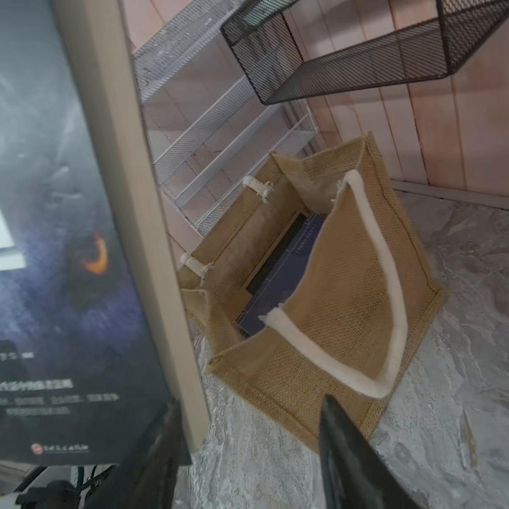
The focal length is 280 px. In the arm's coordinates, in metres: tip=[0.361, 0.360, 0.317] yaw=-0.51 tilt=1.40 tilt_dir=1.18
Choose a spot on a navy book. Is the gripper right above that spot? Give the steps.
Navy book: pixel (284, 272)
Spot straight below the gripper: below the picture
Error right in the picture: about -0.050 m
Error up in the picture: about 0.227 m
Picture right, in the arm's axes = (cos(yaw), sin(yaw)) = (cos(-0.51), sin(-0.51)) = (0.873, -0.488)
Picture up, in the arm's axes = (-sin(yaw), cos(yaw)) = (0.488, 0.873)
Move = error right * picture right + error up * picture up = -0.050 * (0.873, -0.488) + 0.227 * (0.488, 0.873) = (0.067, 0.223) m
Goal = tip + move = (0.361, 0.360) + (0.067, 0.223) = (0.428, 0.583) m
Length of the move = sqrt(0.067^2 + 0.223^2) = 0.233 m
Lined up (within 0.02 m)? 0.233 >= 0.02, so no
